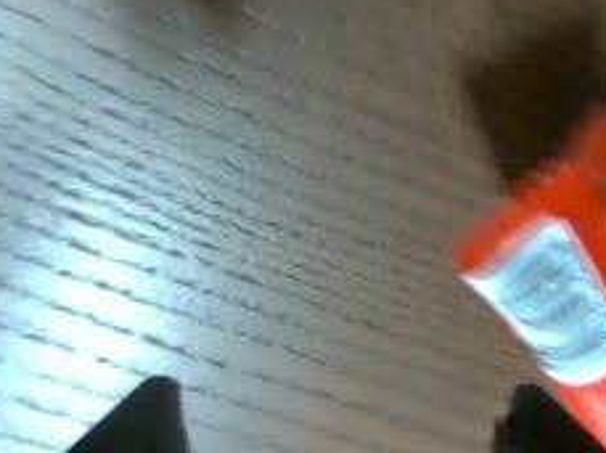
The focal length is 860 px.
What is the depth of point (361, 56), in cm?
13.4
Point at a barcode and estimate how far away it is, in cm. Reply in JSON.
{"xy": [541, 287], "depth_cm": 12.7}
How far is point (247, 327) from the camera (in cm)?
15.3
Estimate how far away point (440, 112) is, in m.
0.141
